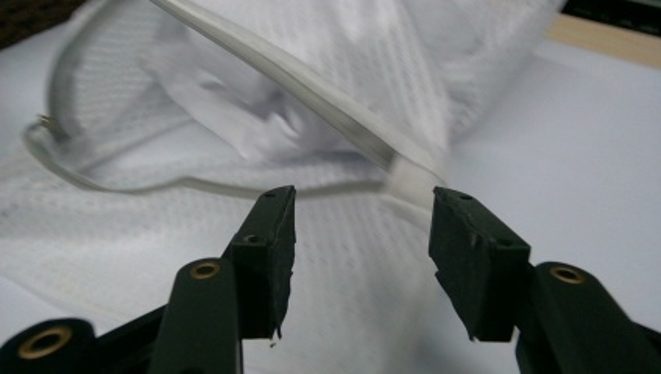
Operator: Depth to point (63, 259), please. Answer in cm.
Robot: Approximately 18.0 centimetres.
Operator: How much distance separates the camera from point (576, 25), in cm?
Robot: Approximately 30.2 centimetres.
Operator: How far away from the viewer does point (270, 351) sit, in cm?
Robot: Approximately 15.5 centimetres.
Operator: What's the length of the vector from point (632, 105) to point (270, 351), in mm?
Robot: Approximately 290 millimetres.
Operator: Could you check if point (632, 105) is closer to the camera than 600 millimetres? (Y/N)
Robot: Y.
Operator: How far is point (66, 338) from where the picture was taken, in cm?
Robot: Approximately 5.5 centimetres.
